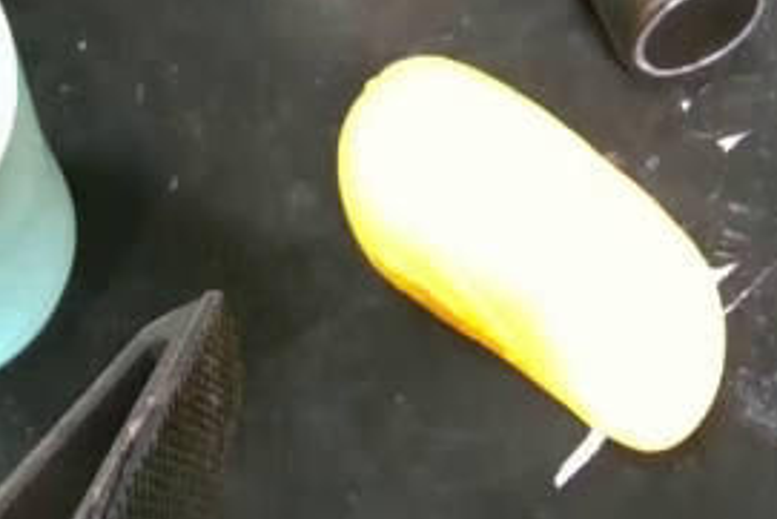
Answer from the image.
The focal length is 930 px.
Operator: What's the minimum gripper opening that fits around the yellow mango in centimeters? Digits only.
Robot: 5.5
Operator: how long the yellow mango in real life
Answer in centimeters. Digits only.
Robot: 11.5
